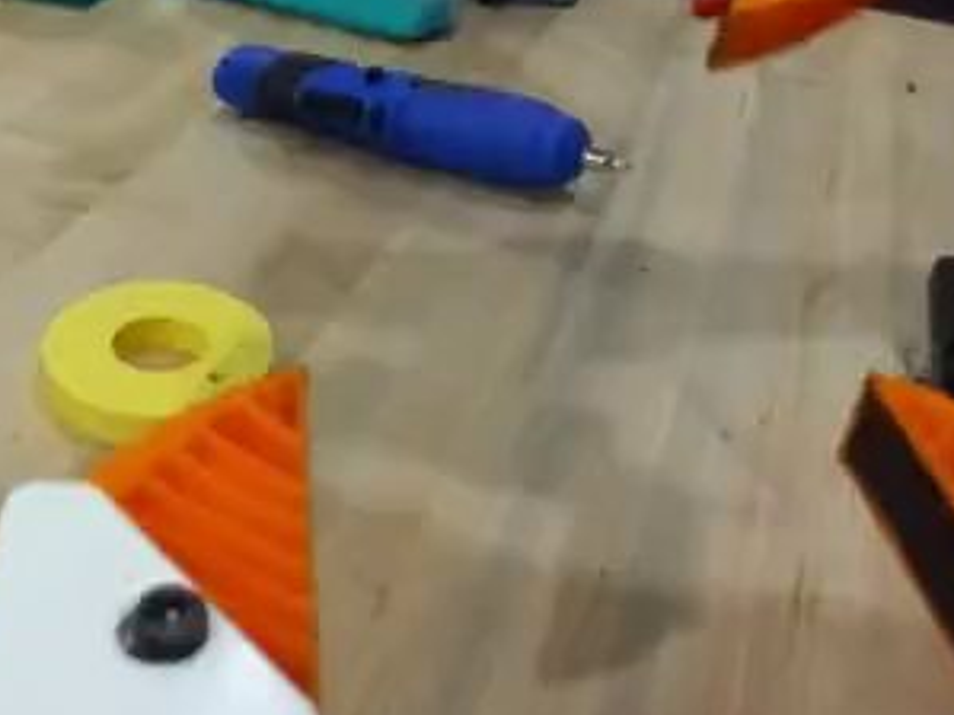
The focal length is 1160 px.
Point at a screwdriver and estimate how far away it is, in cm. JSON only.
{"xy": [486, 132], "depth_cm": 58.4}
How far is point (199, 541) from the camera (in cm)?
15.6
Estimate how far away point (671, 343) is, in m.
0.502
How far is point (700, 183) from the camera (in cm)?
62.4
